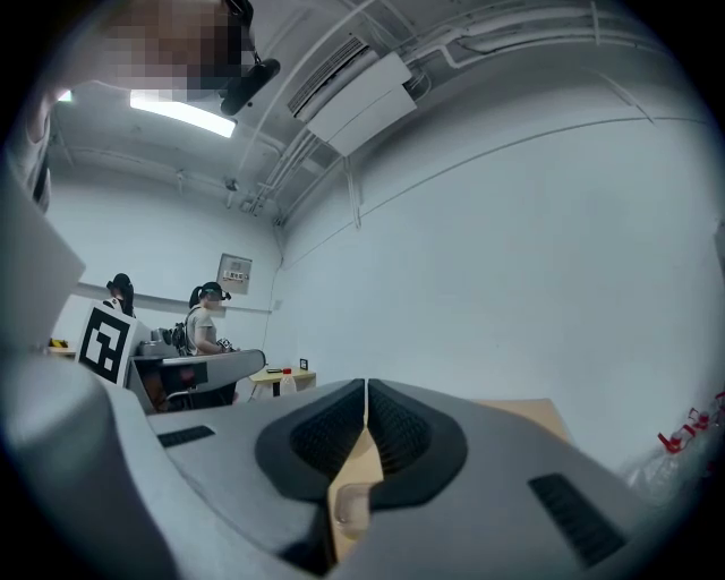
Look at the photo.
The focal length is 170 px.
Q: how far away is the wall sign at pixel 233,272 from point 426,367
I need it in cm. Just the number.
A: 275.9
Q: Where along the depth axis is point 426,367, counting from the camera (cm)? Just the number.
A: 92.2
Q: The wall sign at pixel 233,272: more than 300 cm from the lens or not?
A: No.
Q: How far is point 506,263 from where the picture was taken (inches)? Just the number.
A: 28.1
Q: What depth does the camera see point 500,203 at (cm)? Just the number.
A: 74.8
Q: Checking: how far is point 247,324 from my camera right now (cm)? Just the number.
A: 222.8
